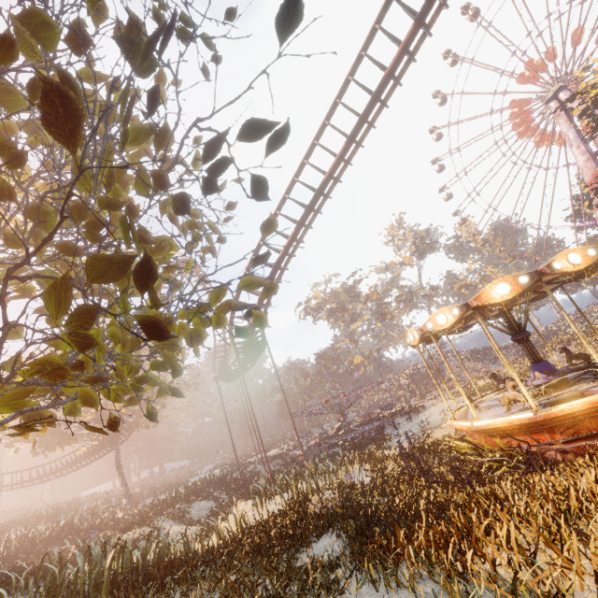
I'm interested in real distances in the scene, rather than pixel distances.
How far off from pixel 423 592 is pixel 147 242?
4854 millimetres

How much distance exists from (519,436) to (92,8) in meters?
12.3

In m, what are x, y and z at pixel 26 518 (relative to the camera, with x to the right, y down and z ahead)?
(-28.96, 23.30, 31.80)

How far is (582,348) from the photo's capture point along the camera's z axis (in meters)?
27.9

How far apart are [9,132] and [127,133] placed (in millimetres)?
1478

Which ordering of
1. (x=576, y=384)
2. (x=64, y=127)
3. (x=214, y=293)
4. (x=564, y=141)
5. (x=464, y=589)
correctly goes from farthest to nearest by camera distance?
(x=564, y=141)
(x=576, y=384)
(x=464, y=589)
(x=214, y=293)
(x=64, y=127)

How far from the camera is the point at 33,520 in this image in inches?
1177

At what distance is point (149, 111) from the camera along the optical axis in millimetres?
1188

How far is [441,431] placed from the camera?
1756 cm

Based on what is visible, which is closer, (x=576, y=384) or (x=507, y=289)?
(x=507, y=289)

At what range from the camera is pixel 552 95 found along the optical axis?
118 feet

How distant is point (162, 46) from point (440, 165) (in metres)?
65.2

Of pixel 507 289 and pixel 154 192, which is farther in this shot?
pixel 507 289

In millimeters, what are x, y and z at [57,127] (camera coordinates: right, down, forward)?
(-844, -599, 1045)

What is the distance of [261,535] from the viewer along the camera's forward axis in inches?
366

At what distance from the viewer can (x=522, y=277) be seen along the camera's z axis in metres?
8.83

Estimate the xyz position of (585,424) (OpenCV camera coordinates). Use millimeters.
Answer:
(7722, 3389, 8062)

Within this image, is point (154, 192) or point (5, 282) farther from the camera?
point (154, 192)

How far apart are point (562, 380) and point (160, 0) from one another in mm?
14391

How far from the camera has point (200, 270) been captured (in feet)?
115

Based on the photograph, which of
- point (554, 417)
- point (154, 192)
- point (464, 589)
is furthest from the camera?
point (554, 417)

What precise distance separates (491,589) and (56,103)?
500 centimetres

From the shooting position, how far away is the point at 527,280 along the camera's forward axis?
8750mm
